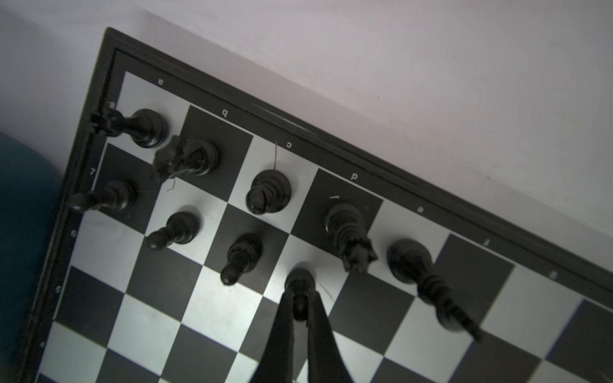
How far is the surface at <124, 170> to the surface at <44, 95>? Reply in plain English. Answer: Straight-line distance, the surface at <124, 170> to the surface at <44, 95>: 8.4 cm.
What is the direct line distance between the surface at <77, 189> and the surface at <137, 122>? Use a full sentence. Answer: The actual distance between the surface at <77, 189> and the surface at <137, 122> is close to 6.1 cm.
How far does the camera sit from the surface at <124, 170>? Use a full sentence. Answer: Seen from the camera, the surface at <124, 170> lies at a depth of 11.5 cm.
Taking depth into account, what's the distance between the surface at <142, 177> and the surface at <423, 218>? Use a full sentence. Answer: The vector from the surface at <142, 177> to the surface at <423, 218> has a length of 14.6 cm.
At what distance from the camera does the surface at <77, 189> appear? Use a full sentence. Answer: As far as I can tell, the surface at <77, 189> is 11.8 cm from the camera.
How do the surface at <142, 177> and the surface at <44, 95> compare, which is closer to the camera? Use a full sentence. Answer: In this photo, of the surface at <142, 177> and the surface at <44, 95>, the one closer to the camera is the surface at <142, 177>.
